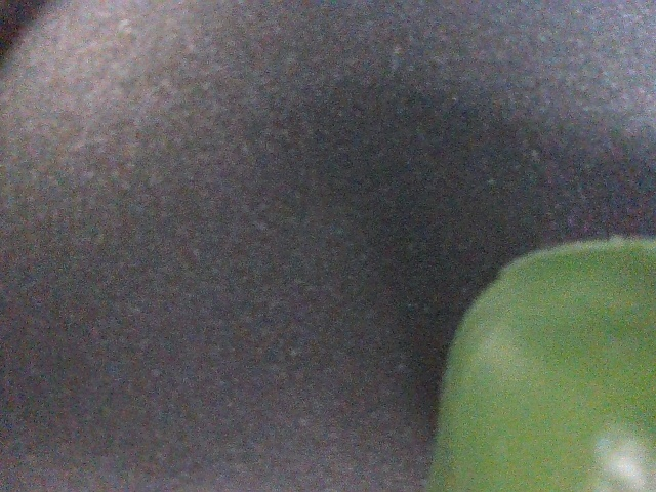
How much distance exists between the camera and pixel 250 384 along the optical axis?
84mm

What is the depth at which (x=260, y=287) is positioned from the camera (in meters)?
0.084

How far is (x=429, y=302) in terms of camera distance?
83 mm

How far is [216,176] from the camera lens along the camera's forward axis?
8.4 centimetres

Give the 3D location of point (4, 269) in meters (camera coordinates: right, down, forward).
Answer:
(-0.044, 0.003, 0.085)

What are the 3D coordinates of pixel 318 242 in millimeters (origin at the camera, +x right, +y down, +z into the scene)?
(-1, -1, 84)

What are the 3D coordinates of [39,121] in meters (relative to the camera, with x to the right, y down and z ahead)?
(-0.039, -0.017, 0.085)

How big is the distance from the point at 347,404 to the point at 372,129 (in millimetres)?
37

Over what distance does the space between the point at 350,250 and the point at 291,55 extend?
0.027 m

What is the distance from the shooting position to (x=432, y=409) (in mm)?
83

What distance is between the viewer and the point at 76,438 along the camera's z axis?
0.278 ft

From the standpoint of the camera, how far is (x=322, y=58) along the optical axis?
0.276 ft

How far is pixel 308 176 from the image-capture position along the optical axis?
0.084 meters

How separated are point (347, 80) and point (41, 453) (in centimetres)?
6.5

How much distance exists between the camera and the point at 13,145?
0.085m

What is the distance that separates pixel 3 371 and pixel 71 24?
4.8cm
